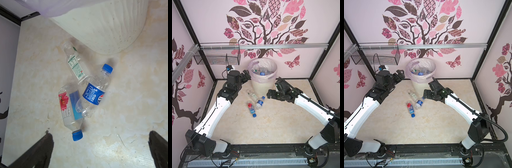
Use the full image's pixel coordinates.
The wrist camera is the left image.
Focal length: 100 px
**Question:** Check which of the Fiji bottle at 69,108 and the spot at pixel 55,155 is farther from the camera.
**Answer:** spot at pixel 55,155

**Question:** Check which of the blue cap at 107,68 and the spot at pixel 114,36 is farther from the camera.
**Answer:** blue cap at 107,68

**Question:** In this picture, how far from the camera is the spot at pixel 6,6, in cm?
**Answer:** 58.2

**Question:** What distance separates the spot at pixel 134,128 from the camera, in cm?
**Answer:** 25.6

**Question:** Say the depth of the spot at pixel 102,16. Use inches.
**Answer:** 6.0

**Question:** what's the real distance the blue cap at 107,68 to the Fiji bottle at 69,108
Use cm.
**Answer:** 16.4

